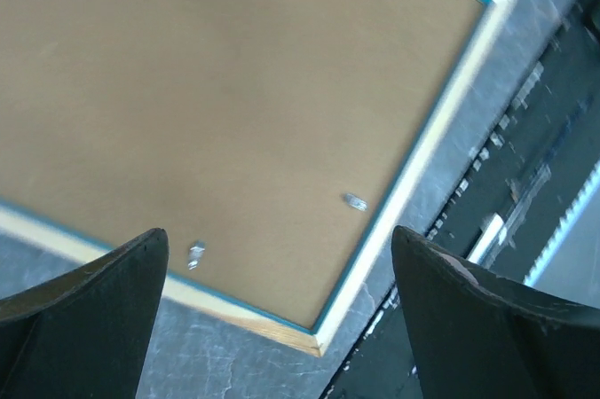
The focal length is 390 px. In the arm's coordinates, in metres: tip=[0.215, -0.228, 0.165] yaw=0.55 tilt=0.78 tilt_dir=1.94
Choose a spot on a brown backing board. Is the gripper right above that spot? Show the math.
Brown backing board: at (179, 102)
Where the gripper would land: (246, 190)
Error right in the picture ≈ -0.048 m
Error up in the picture ≈ 0.066 m
Picture right, in the arm's axes = (cos(yaw), sin(yaw)) = (cos(0.55), sin(0.55)) = (0.853, 0.523)
Picture up, in the arm's axes = (-sin(yaw), cos(yaw)) = (-0.523, 0.853)
Move = error right * picture right + error up * picture up = -0.048 * (0.853, 0.523) + 0.066 * (-0.523, 0.853) = (-0.075, 0.031) m
Goal = tip + move = (0.215, -0.228) + (-0.075, 0.031) = (0.140, -0.197) m
Length of the move = sqrt((-0.075)^2 + 0.031^2) = 0.081 m
Lined up (within 0.02 m)? 0.081 >= 0.02, so no
